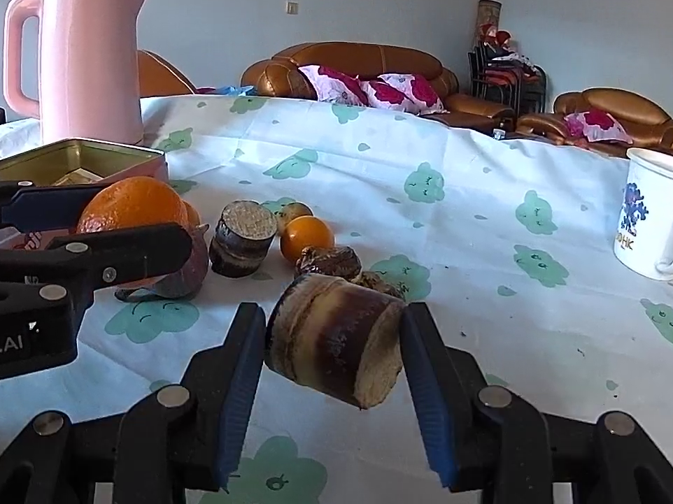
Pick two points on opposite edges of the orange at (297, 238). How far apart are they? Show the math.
Physical span ≈ 3.4 cm
Edge pixels: (280, 246), (327, 226)
Apparent span = √((327 - 280)² + (246 - 226)²) = 51 px
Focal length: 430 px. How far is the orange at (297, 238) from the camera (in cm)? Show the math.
Distance from the camera = focal length · physical span / apparent span = 430 · 3.4 / 51 = 28.7 cm
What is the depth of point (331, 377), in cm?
10.6
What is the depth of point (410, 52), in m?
3.441
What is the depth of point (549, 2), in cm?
364.4
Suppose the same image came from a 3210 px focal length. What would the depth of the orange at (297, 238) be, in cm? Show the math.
Distance from the camera = focal length · physical span / apparent span = 3210 · 3.4 / 51 = 214.0 cm
